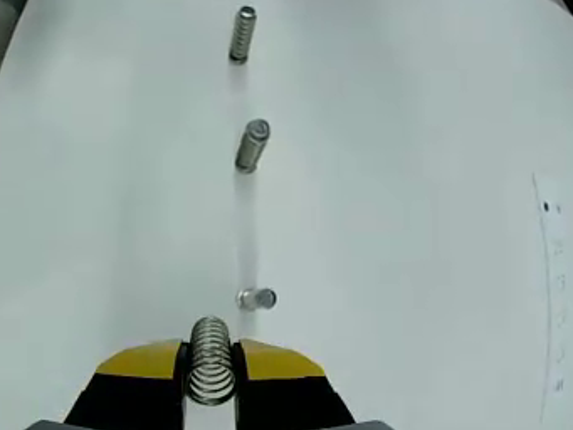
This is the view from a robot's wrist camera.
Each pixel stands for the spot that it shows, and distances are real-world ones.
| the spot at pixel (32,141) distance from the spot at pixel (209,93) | 5.8 inches |
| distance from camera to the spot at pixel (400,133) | 12.0 inches |
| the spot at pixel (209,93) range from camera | 10.5 inches |
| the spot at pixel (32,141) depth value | 8.7 inches |
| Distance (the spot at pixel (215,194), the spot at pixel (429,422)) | 10.3 inches |
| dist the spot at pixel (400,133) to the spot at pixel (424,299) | 5.6 inches |
